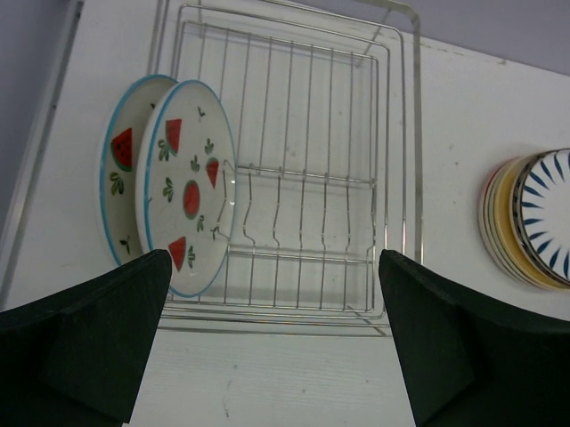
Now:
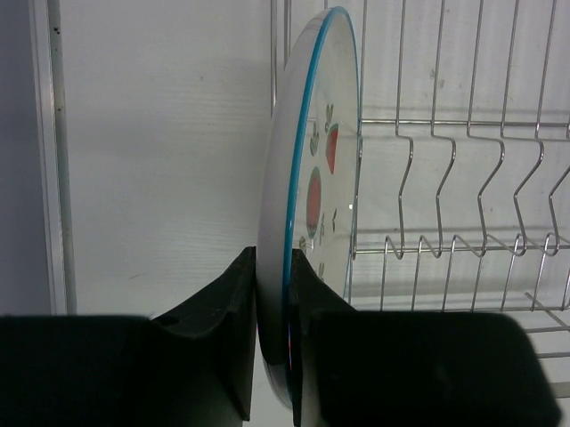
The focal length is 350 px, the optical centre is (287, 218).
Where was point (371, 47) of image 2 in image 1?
[248, 131]
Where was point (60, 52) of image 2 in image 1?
[54, 116]
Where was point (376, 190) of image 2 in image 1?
[251, 216]
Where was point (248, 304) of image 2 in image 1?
on the gripper
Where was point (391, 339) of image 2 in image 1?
on the gripper
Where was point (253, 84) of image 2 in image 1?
hidden
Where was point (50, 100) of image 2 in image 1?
[39, 142]
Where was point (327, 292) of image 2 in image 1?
on the gripper
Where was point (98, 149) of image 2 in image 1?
[62, 174]
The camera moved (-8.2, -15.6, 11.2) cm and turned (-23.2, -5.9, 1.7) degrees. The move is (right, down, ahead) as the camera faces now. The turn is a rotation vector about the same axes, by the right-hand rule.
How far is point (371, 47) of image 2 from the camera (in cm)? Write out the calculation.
Same point in image 1: (248, 131)
Lens distortion: small
Without the rotation = (248, 131) rotated by (23.2, 5.9, -1.7) degrees = (275, -45)
Parallax in x = 275 − 371 = -96 px
Pixels from centre = 275 − 287 = -12 px
Depth = (focal length × move right − pixels from centre × move ahead) / parallax = (350 × (-8.2) − (-12) × 11.2) / (-96) = (-2870 − (-134.4)) / (-96) = -2735.6 / (-96) = 28.5 cm
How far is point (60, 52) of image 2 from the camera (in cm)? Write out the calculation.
Same point in image 1: (54, 116)
Lens distortion: small
Without the rotation = (54, 116) rotated by (23.2, 5.9, -1.7) degrees = (53, -46)
Parallax in y = -46 − 52 = -98 px
Pixels from centre = -46 − 218 = -264 px
Depth = (focal length × move down − pixels from centre × move ahead) / parallax = (350 × (-15.6) − (-264) × 11.2) / (-98) = (-5460 − (-2956.8)) / (-98) = -2503.2 / (-98) = 25.5 cm
